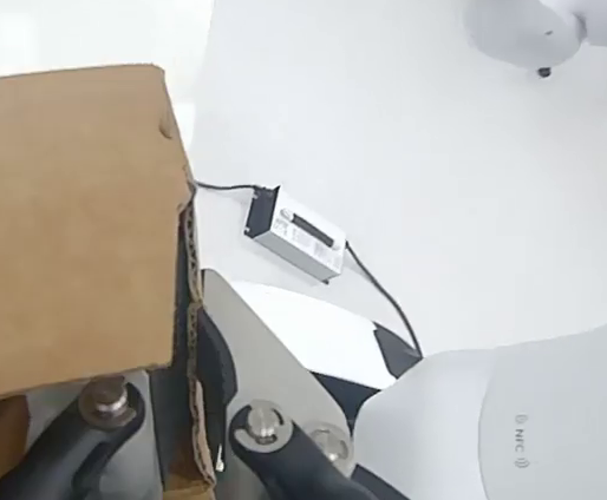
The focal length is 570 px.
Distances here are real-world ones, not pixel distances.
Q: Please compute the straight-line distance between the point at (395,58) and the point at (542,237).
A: 3.2 ft
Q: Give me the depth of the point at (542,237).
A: 8.2 ft
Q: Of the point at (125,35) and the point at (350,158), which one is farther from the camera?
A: the point at (350,158)
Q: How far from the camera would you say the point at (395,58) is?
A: 7.2 ft
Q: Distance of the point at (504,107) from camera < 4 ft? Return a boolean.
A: false
